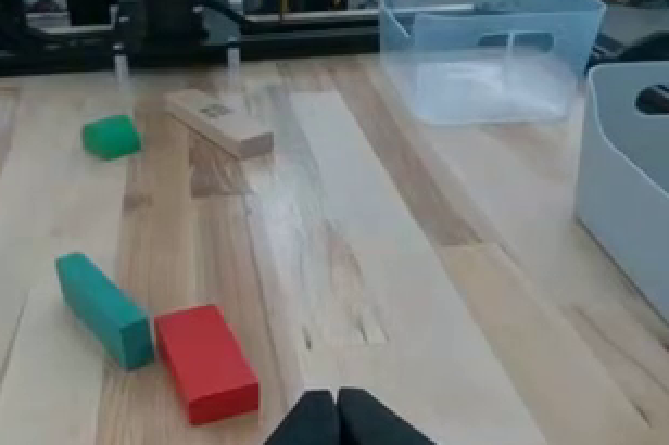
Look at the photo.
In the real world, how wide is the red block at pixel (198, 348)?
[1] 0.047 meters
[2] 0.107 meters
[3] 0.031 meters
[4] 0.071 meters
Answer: 3
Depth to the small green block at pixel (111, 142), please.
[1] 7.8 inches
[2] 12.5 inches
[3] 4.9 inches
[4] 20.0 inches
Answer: 4
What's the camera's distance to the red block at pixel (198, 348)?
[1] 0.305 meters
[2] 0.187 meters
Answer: 1
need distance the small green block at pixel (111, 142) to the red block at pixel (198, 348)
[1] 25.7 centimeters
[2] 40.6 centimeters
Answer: 1
